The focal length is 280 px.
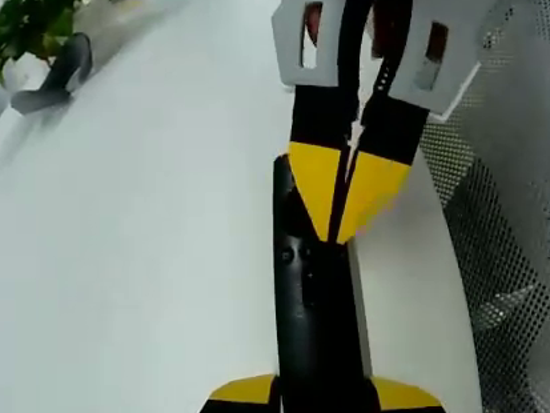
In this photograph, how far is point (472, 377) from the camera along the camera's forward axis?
3.73 inches

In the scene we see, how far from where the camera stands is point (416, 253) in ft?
0.446

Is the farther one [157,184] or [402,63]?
[157,184]

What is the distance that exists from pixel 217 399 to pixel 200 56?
1.098 ft

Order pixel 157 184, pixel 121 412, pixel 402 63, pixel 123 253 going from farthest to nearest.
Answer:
pixel 157 184, pixel 123 253, pixel 121 412, pixel 402 63

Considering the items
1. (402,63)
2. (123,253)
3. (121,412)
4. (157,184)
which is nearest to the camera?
(402,63)

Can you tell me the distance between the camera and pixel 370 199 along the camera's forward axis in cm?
10.4

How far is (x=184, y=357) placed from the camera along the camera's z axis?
0.423 feet

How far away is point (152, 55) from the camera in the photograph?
339mm

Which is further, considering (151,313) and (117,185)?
(117,185)

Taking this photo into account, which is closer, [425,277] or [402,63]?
[402,63]

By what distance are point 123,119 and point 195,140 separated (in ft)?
0.384

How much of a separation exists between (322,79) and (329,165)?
33 millimetres

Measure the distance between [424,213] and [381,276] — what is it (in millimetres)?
48

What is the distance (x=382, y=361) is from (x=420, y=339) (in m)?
0.022

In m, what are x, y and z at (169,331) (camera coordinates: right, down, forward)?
(-0.061, 0.066, 0.138)

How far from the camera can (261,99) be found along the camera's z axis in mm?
225

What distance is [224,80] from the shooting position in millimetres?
252

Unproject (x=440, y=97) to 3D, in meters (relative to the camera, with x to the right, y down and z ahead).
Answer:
(0.055, -0.040, 0.081)

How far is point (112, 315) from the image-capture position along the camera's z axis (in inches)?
5.83

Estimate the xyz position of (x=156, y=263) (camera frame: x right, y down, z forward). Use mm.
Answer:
(-74, 32, 161)

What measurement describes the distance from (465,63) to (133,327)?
0.204m

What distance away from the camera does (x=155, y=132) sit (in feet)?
0.752
